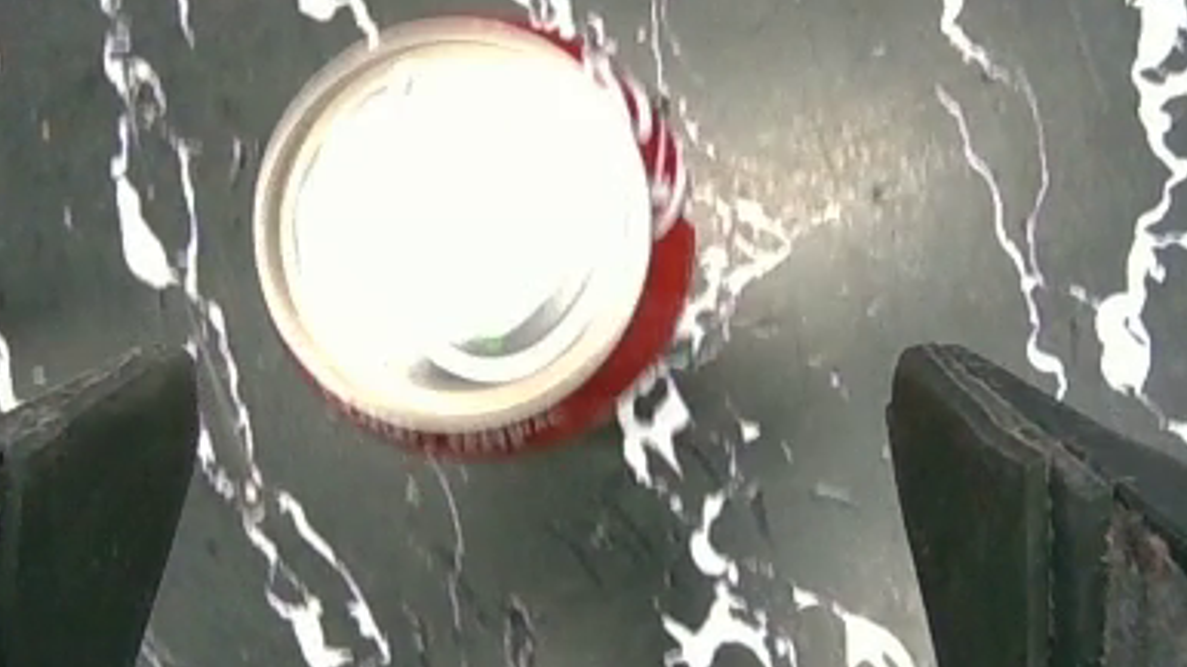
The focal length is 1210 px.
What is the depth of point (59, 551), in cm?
11.0
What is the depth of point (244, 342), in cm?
27.9
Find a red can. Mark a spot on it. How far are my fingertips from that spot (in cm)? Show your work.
Where the fingertips would meet: pixel (545, 366), depth ≈ 14.9 cm
Red can: pixel (475, 247), depth ≈ 16.3 cm
Ahead = object depth − fingertip depth = 16.3 − 14.9 = 1.4 cm
Right of the fingertips ≈ -1.0 cm
Down from the fingertips ≈ -1.4 cm
Total distance = √(ahead² + right² + down²) = √(1.4² + (-1.0)² + (-1.4)²) = 2.2 cm
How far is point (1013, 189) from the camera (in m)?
0.271
